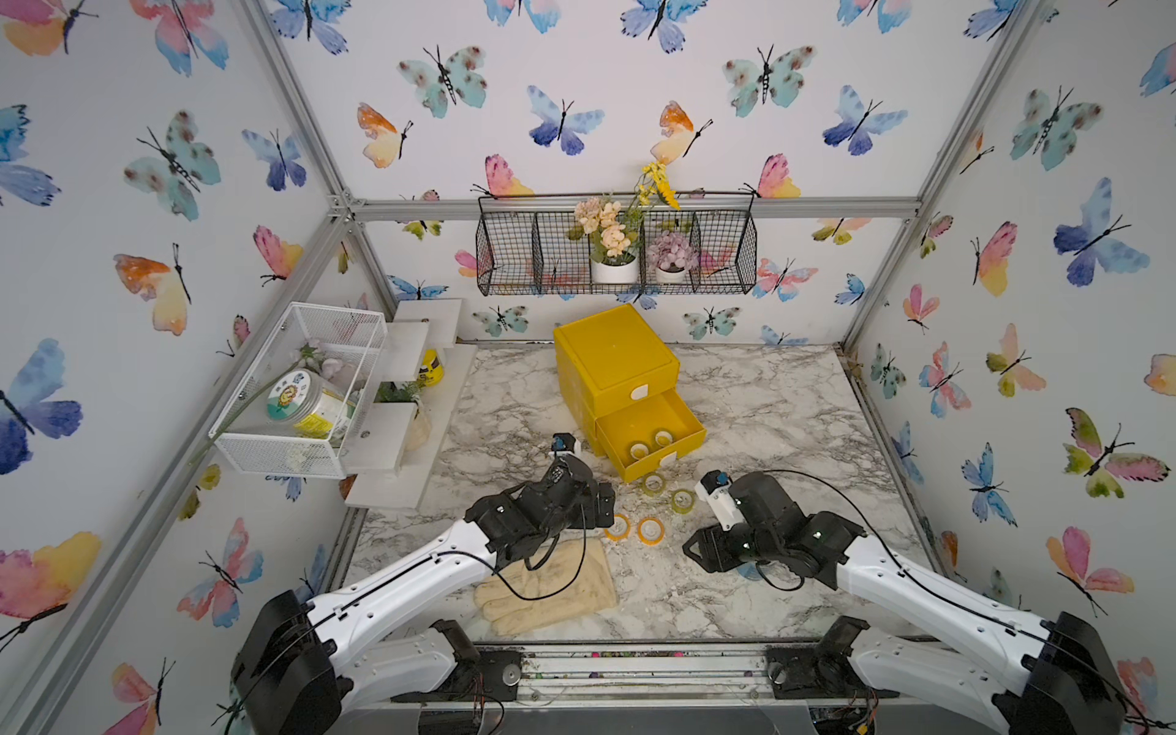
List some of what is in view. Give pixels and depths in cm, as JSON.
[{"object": "yellow artificial flower stem", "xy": [651, 184], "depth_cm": 83.8}, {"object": "purple flowers small pot", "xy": [670, 253], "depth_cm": 88.7}, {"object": "yellow toy figure", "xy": [433, 372], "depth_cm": 109.5}, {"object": "clear acrylic box", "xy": [301, 408], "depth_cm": 63.3}, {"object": "small green plant", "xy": [386, 392], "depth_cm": 97.5}, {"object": "green lid jar", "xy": [298, 393], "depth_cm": 64.3}]
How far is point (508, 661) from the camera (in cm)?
76.5
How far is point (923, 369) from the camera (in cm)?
98.9
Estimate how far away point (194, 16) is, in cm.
63.8
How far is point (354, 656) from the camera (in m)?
0.430
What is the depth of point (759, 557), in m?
0.668
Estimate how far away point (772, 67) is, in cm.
79.0
